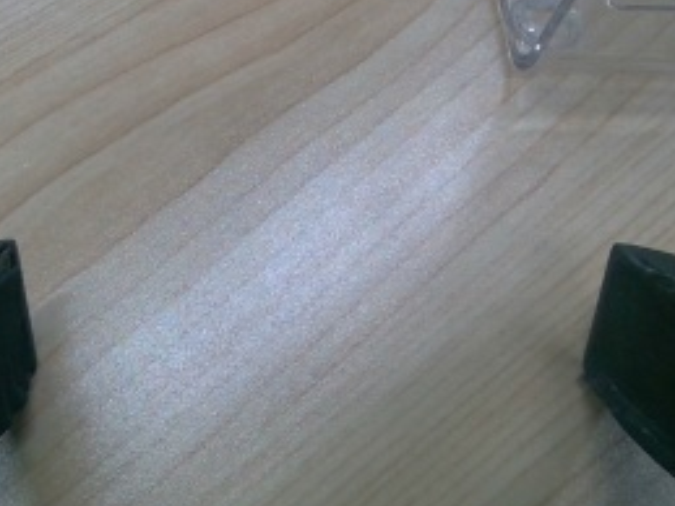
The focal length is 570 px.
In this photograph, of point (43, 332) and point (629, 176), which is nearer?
point (43, 332)

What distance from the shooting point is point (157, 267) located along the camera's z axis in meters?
0.101

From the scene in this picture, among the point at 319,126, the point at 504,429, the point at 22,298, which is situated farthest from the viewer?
the point at 319,126

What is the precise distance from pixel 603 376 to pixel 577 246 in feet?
0.094

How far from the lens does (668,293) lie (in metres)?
0.077

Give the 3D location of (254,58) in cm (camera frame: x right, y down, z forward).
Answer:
(-1.9, -4.2, 12.3)

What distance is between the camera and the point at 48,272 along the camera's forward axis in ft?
0.322

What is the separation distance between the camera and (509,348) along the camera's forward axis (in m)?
0.104

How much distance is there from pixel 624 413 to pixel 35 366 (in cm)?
9.3

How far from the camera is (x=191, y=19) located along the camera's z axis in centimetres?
12.6

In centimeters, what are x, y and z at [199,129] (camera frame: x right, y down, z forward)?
(-2.9, -2.5, 11.4)

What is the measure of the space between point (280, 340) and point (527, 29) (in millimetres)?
92

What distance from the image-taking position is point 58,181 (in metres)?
0.106

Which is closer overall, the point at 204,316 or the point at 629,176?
the point at 204,316

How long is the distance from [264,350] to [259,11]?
0.079 metres

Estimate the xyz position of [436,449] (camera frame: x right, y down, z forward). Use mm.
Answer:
(16, 33, 95)

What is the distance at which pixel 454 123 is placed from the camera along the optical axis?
122 mm

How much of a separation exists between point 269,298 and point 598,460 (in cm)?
6.1

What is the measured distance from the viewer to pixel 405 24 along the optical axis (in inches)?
5.21

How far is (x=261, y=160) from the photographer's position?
0.113 metres

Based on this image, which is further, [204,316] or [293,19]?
[293,19]

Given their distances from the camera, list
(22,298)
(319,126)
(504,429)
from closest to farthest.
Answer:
(22,298), (504,429), (319,126)

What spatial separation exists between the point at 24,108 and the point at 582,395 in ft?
0.395
